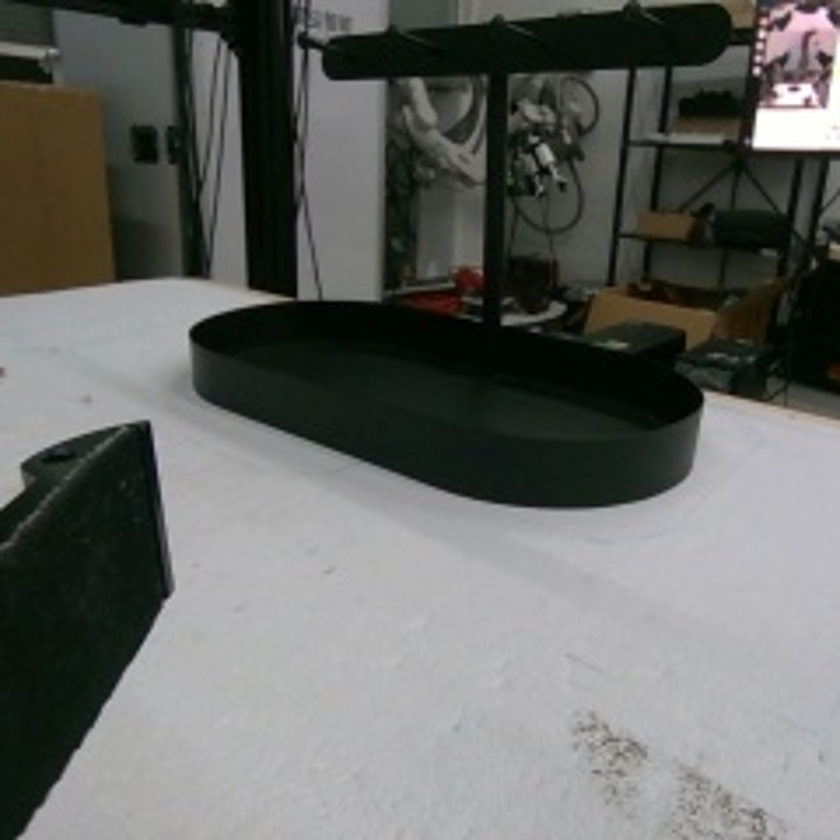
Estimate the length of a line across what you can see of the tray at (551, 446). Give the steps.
Real size ≈ 25.7 cm
Edges: (189, 352), (694, 453)
Apparent size = √((694 - 189)² + (453 - 352)²) = 515 px
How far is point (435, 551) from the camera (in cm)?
26.4
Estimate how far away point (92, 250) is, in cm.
215.1
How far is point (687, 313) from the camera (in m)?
2.534
